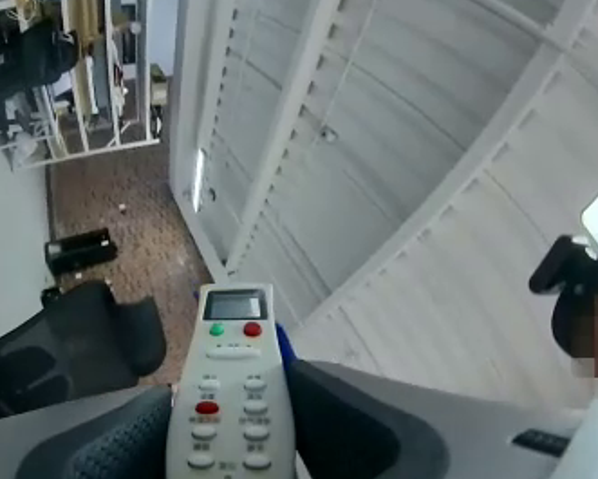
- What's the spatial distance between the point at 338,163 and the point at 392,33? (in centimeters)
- 109.0 cm
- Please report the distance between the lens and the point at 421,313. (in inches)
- 82.2 in
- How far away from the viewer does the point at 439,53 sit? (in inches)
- 58.4 in
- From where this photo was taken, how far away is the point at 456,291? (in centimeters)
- 184.6 cm
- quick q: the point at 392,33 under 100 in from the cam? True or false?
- true
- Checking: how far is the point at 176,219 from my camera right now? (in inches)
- 176.3 in
